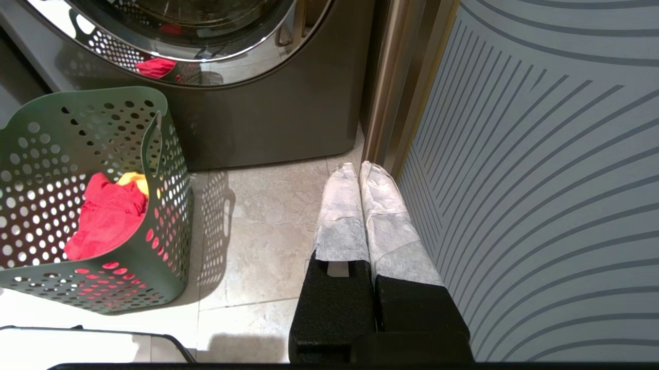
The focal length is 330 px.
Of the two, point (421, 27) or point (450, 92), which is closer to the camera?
point (421, 27)

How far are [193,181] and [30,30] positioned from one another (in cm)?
44.0

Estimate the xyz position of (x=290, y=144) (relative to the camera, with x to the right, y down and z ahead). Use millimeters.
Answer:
(-109, -102, 872)

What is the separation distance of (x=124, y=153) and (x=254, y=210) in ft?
1.071

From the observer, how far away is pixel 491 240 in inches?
10.63

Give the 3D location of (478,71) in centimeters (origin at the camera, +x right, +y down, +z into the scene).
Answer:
(11.7, -9.0, 26.5)

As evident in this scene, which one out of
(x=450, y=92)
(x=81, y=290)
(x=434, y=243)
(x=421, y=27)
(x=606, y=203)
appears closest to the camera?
(x=606, y=203)

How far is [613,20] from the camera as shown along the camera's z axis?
16.2 centimetres

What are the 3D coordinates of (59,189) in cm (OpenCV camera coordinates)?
(-56.3, 1.4, 67.4)

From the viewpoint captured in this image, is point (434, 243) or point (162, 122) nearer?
point (434, 243)

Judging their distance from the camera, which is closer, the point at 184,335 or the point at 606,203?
the point at 606,203

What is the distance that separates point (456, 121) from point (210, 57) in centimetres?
51.1

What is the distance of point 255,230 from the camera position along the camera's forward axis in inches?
32.04

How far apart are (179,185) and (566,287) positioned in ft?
2.205

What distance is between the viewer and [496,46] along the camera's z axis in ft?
0.788

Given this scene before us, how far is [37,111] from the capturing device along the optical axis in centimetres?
62.3

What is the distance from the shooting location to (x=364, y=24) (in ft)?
2.165

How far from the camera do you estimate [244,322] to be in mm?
681

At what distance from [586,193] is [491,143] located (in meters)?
0.081

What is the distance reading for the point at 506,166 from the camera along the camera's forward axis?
0.795 ft

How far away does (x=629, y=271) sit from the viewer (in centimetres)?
17.7

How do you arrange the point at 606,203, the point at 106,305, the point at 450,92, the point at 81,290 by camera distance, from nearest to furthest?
1. the point at 606,203
2. the point at 450,92
3. the point at 81,290
4. the point at 106,305

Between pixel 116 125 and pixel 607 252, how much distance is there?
2.725ft
